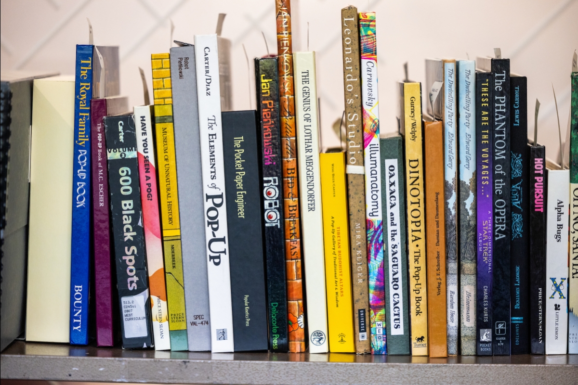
Question: what is distance between the blue book near [81, 197] and the cream colored book near [311, 197]
In centimeters, please. Roughly is fine. Leave out the unit.
Answer: 21

Question: what is distance between point [517, 181] and the hardcover book near [355, 173]
In centimeters, please. Roughly is fine. Leave out the unit.
Answer: 14

Question: what is distance between the black book near [500, 206] and the gray book near [191, 196]
In centimeters, please. Roughly is fine. Leave out the unit.
Answer: 27

Question: what is distance between the white book near [213, 193] and point [385, 302]
In centimeters, please. Roughly is fine. Leave out the unit.
Answer: 18

Question: what is distance between point [21, 95] and point [112, 260]
In centimeters, please. Roughly is fine. Leave out the unit.
Answer: 17

Question: Report the depth value at the black book near [500, 206]. In centimeters, please. Roughly is fine. Leave out the unit.
Answer: 66

Question: How far off is the blue book near [81, 197] from whoever took this picture? In centimeters, please. Roughly is fine. Leave out the unit.
Answer: 68

